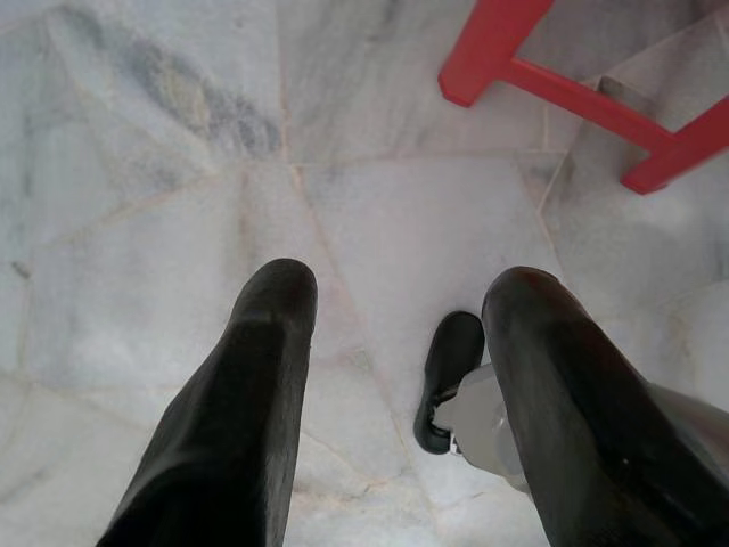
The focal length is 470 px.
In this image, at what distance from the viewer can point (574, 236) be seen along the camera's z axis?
2.125 ft

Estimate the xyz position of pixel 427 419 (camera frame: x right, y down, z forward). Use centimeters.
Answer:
(8.3, 20.1, 63.3)

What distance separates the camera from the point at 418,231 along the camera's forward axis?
65.1 centimetres

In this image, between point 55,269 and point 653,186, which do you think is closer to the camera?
point 653,186

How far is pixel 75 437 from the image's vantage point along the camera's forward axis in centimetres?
68.4

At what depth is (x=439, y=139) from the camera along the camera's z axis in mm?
647

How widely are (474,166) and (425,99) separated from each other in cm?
11.7

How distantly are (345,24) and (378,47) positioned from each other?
5.8 cm

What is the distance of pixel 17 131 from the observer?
69.0 centimetres

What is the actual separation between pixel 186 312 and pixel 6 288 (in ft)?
0.929

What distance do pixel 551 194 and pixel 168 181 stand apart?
1.813 ft

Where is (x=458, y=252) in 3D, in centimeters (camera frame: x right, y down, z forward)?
(12.9, -3.0, 65.0)

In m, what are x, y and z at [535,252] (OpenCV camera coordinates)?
(0.238, -0.030, 0.649)

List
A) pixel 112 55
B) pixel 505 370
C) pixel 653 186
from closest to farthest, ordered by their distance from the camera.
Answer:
1. pixel 505 370
2. pixel 653 186
3. pixel 112 55

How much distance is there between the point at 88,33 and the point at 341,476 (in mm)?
751

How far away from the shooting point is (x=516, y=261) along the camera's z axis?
2.129 feet

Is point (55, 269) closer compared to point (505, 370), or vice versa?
point (505, 370)

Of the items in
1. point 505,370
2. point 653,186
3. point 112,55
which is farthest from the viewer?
point 112,55

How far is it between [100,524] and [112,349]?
10.33 inches

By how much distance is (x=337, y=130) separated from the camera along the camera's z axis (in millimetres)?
655

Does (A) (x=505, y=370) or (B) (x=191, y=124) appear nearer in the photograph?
(A) (x=505, y=370)

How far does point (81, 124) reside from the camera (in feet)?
2.239

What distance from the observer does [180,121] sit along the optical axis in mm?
671
